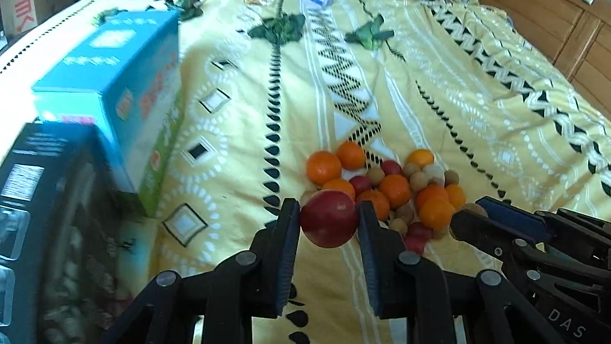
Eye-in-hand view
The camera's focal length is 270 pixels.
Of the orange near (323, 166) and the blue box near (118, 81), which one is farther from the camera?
the orange

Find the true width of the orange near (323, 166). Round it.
about 4cm

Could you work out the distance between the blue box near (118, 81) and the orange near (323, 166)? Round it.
about 23cm

